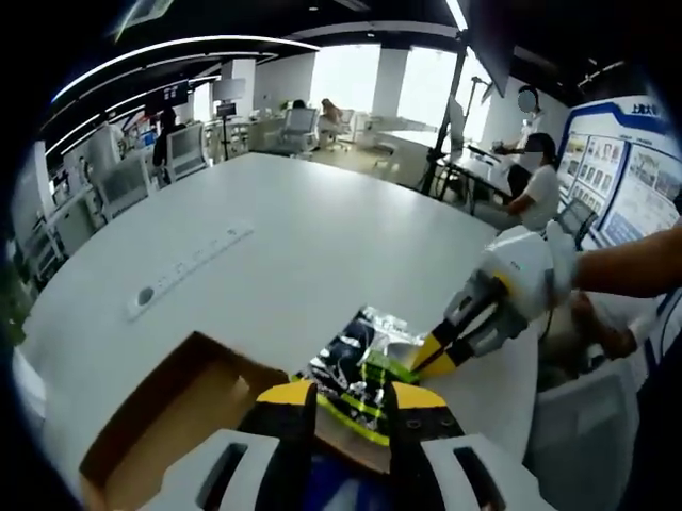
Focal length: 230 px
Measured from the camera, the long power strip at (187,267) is 12.6 in away.
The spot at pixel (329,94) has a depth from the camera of 133.3 in.
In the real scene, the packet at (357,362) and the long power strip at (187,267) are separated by 13.0 in, point to point.
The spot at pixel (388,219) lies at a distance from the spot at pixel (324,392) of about 15.3 in.
